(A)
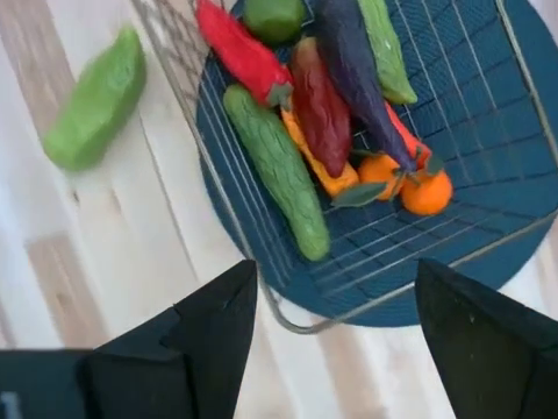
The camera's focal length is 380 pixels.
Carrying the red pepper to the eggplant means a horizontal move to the right in the frame.
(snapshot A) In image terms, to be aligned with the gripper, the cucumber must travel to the right.
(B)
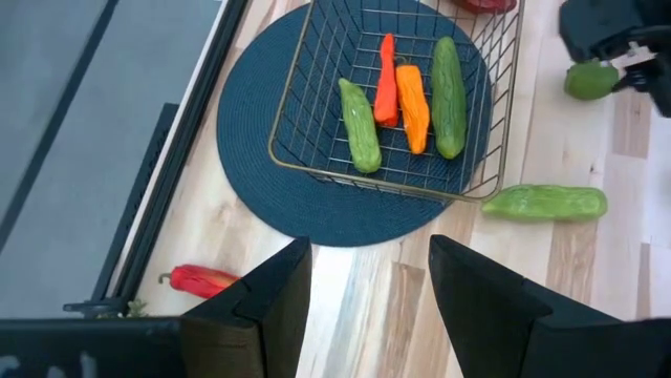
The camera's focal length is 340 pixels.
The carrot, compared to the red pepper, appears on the right side in the image.
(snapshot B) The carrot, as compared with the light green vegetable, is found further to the left in the image.
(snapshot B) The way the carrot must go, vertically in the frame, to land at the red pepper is down.
